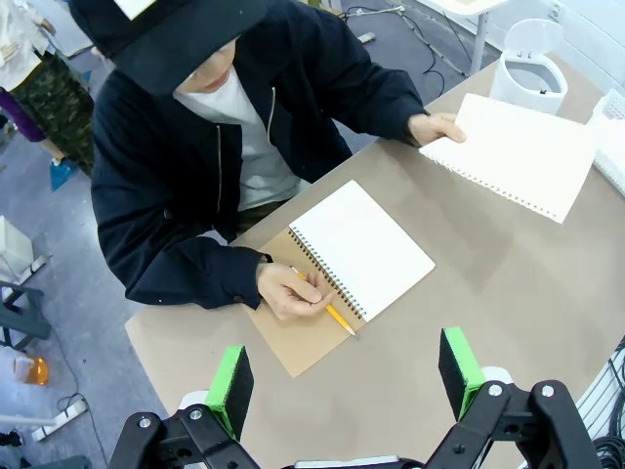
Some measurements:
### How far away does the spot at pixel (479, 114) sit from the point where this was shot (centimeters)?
43.4 cm

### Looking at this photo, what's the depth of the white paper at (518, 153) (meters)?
0.388 m

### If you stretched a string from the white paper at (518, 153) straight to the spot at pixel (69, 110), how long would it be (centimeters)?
178.9 cm

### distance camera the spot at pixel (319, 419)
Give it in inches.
18.6 in

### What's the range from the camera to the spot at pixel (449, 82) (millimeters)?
1810 mm

